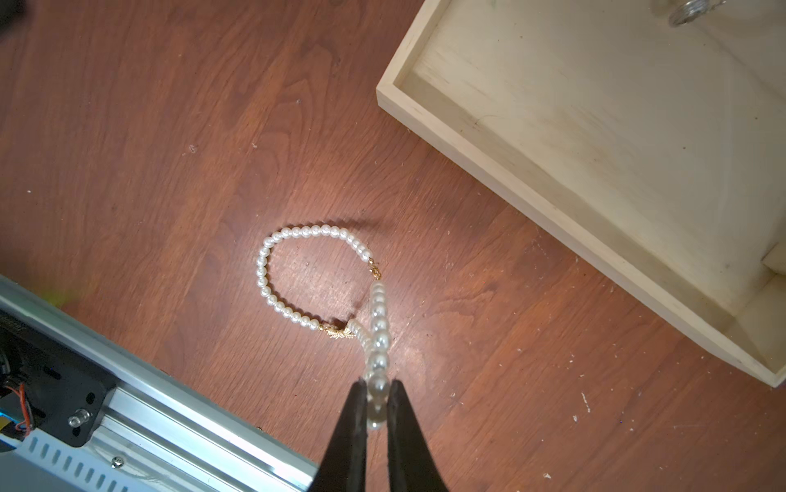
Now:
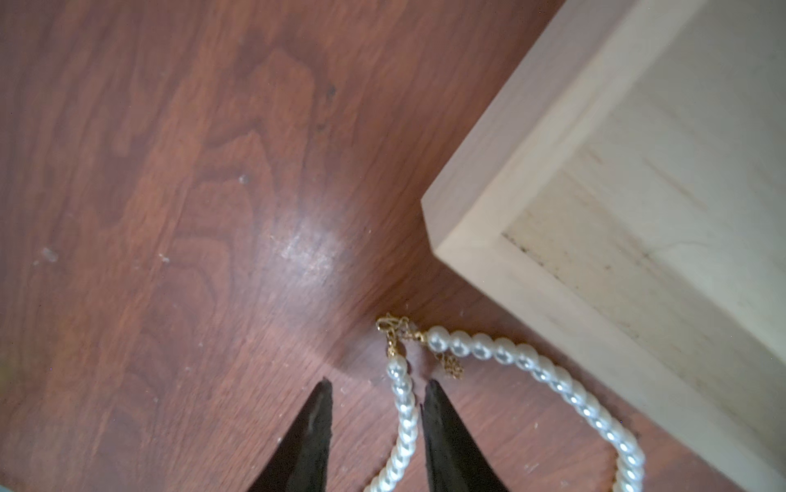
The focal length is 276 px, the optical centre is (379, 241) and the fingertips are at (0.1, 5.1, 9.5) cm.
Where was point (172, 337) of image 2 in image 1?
[252, 194]
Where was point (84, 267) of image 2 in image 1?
[210, 155]
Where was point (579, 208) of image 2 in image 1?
[443, 103]
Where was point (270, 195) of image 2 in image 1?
[310, 108]
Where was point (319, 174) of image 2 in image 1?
[333, 97]
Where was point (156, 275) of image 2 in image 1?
[249, 156]
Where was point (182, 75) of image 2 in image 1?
[275, 56]
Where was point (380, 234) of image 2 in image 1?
[361, 124]
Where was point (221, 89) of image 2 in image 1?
[292, 62]
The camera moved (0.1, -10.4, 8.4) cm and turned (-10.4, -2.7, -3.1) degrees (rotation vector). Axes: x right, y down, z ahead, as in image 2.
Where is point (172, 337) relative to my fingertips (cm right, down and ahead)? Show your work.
Match in image 1: (252, 194)
Lens distortion: small
With the camera's turn undone = (252, 194) rotated by (10.4, 2.7, 3.1) degrees = (266, 135)
Disparity in y = 135 - 337 = -202 px
Pixels from centre = 135 - 241 = -106 px
Depth = (focal length * move down - pixels from centre * move ahead) / disparity = (276 * (-10.4) - (-106) * 8.4) / (-202) = (-2870.4 - (-890.4)) / (-202) = -1980 / (-202) = 9.8 cm
Right of the camera: about -7.3 cm
Down from the camera: about 3.2 cm
From the fingertips = (right, down, depth) - fingertips = (-7.3, 3.2, 9.8) - (0.1, 5.1, 9.5) = (-7.4, -1.9, 0.3) cm
Would closing now pinch that exact spot? no
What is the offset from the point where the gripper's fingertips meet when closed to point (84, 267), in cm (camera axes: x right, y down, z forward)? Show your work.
Match in image 1: (210, 155)
Lens distortion: small, but non-square pixels can throw off triangulation
Estimated depth: about 9.8 cm
Right of the camera = (x - centre x) * depth / focal length = (84 - 379) * 9.8 / 276 = -10.5 cm
Down from the camera = (y - centre y) * depth / focal length = (267 - 241) * 9.8 / 276 = 0.9 cm
From the fingertips = (right, down, depth) - fingertips = (-10.5, 0.9, 9.8) - (0.1, 5.1, 9.5) = (-10.6, -4.2, 0.3) cm
Would closing now pinch that exact spot? no
